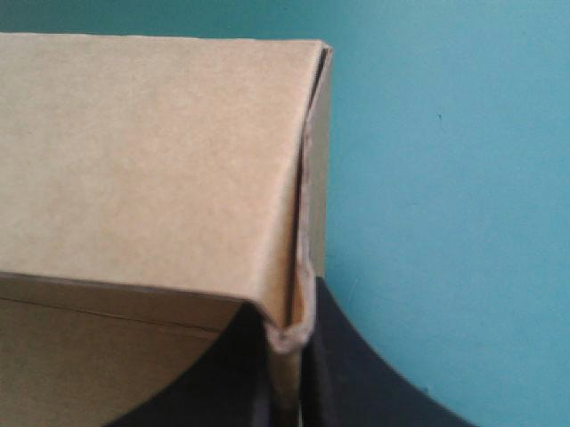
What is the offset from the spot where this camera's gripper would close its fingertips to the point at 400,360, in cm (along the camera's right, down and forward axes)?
(6.3, 6.1, 12.4)

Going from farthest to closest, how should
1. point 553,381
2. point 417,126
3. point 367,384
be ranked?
point 417,126, point 553,381, point 367,384

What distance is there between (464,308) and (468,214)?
57mm

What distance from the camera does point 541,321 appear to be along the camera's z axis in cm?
24.1

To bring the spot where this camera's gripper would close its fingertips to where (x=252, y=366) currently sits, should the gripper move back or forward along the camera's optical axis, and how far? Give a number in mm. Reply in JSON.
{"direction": "back", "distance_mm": 46}

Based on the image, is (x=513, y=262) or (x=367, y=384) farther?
(x=513, y=262)

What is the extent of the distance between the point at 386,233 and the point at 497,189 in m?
0.073

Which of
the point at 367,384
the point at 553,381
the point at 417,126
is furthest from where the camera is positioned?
the point at 417,126

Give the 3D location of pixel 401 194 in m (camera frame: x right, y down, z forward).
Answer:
(0.076, 0.001, 0.285)

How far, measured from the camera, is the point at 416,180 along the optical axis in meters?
0.287

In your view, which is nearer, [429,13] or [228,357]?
[228,357]

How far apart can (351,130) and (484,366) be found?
0.549 feet

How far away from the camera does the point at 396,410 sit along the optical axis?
63 millimetres

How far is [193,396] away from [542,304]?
0.783 feet

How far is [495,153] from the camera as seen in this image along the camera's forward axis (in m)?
0.283

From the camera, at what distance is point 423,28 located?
33.4cm

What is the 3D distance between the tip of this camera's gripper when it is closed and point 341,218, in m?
0.168

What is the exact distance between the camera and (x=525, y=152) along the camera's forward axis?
280 mm

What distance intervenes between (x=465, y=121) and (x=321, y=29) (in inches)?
5.35

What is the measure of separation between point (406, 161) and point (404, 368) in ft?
0.422

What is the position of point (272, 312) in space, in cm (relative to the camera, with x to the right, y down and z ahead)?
(-0.2, 2.3, 8.6)

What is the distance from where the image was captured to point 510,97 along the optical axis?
29.7 cm

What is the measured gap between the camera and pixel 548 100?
0.291m

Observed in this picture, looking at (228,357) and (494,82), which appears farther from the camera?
(494,82)

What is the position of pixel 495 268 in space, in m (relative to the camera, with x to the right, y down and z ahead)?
(0.122, 0.044, 0.256)

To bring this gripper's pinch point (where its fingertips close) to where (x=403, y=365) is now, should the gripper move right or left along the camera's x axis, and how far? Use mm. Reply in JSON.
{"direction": "right", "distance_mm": 64}

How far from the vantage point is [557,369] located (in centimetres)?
23.1
